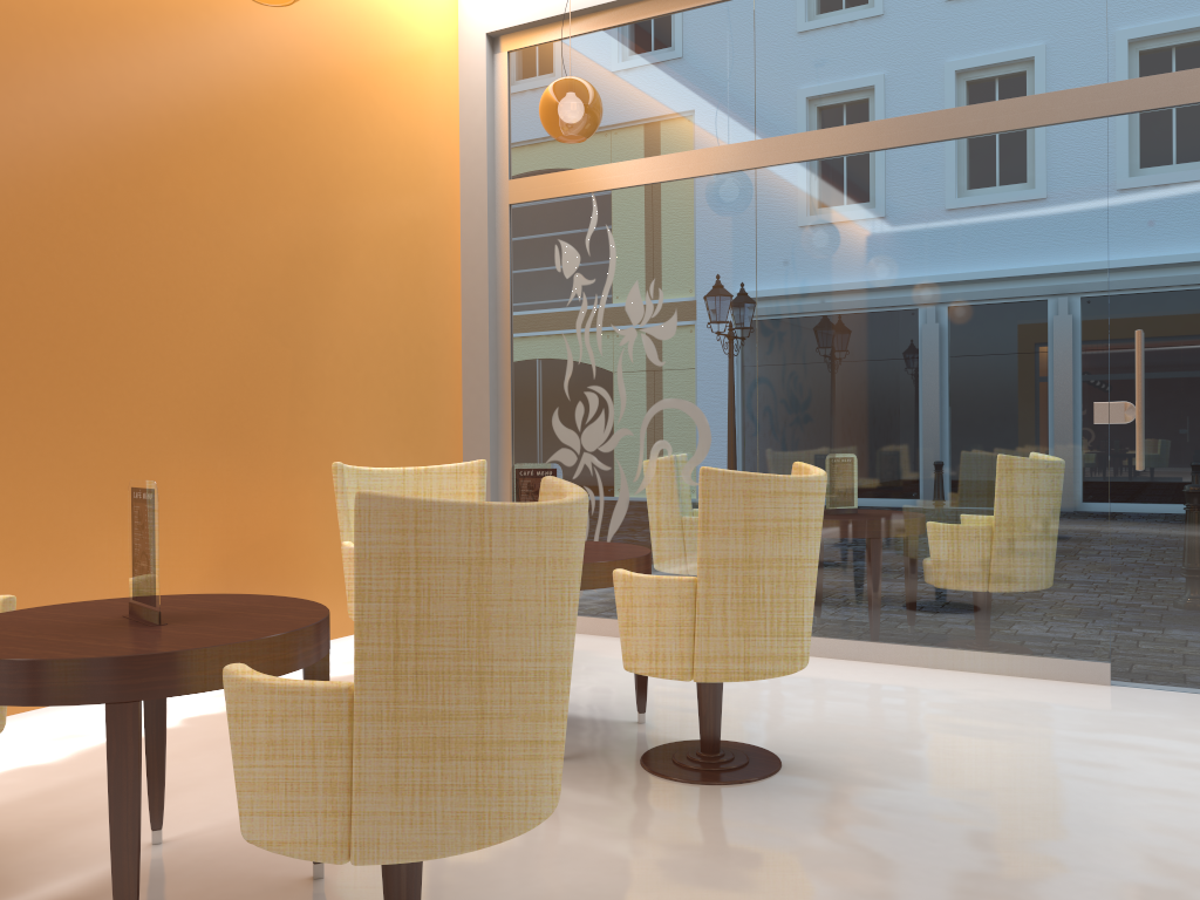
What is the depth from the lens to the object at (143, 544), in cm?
248.7
